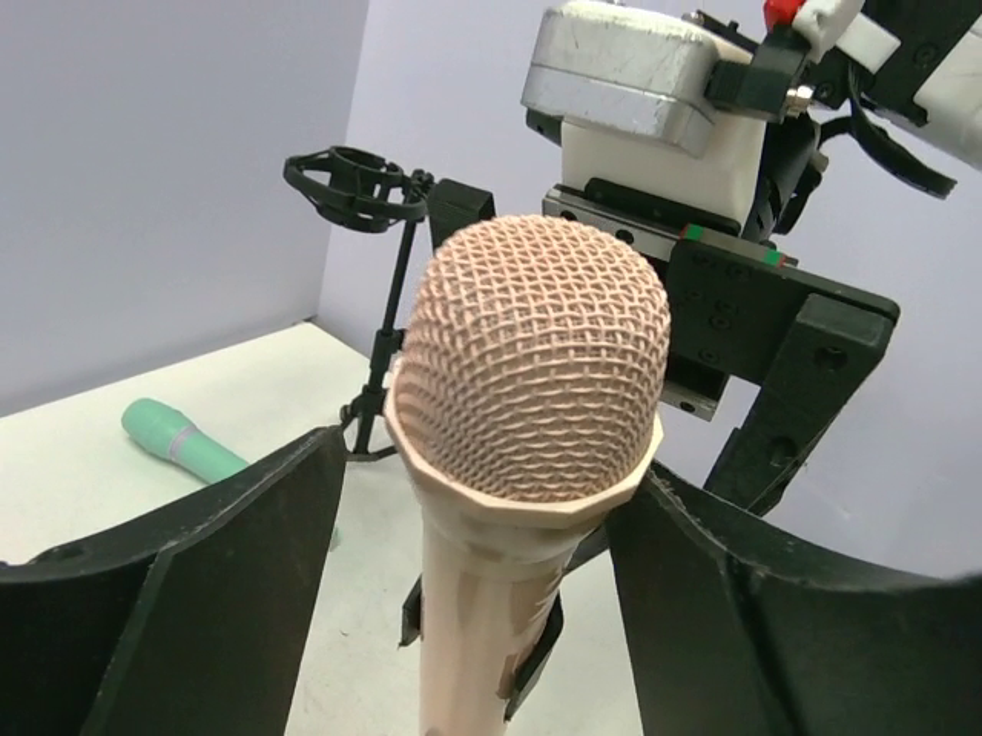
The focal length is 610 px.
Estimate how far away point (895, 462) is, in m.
0.59
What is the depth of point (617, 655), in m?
0.53
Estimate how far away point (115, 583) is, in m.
0.06
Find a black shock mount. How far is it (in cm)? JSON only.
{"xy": [361, 184], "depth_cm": 38.6}
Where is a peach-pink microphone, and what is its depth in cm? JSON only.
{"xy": [530, 368], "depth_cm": 8.9}
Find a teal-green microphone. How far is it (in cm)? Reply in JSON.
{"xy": [177, 440], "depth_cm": 55.3}
